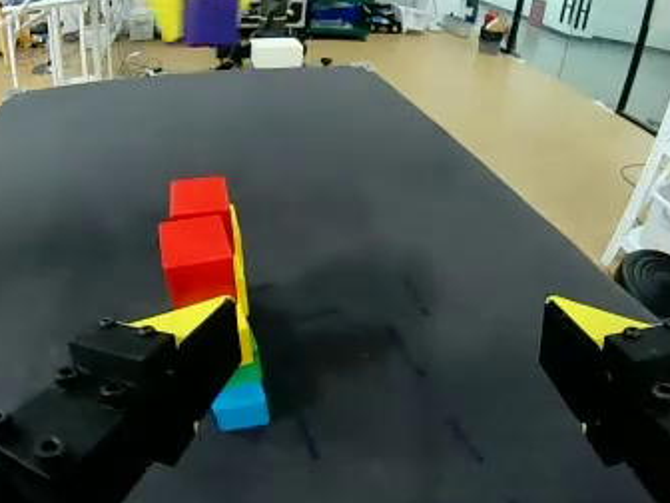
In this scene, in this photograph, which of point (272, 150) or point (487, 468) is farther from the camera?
point (272, 150)

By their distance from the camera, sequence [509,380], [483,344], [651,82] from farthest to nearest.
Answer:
[651,82] > [483,344] > [509,380]

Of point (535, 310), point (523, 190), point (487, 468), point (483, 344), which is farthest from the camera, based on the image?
point (523, 190)

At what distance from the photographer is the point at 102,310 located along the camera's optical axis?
283mm

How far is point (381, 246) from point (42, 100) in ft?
1.920

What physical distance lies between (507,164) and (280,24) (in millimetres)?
1701

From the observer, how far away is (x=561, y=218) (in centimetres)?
167.8

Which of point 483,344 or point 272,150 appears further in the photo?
point 272,150

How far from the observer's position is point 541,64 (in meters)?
3.264

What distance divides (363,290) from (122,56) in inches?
144.76

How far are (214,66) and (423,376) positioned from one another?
319.5 centimetres

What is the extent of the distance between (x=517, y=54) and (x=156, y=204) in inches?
160.91

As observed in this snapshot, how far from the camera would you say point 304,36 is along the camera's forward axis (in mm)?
3503

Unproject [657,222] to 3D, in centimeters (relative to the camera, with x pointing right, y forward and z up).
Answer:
(112.2, 117.5, 4.1)

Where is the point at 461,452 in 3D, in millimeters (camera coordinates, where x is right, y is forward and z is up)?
(68, 225, -124)

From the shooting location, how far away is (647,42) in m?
2.198

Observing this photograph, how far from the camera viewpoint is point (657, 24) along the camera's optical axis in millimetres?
2057

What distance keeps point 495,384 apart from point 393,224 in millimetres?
179

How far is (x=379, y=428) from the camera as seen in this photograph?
0.784 ft

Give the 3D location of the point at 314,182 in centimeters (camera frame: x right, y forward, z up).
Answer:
(-2.2, 43.2, 7.0)

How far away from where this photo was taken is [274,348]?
0.918 feet

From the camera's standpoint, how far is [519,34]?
3364 millimetres

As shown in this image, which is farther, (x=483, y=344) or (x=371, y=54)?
(x=371, y=54)
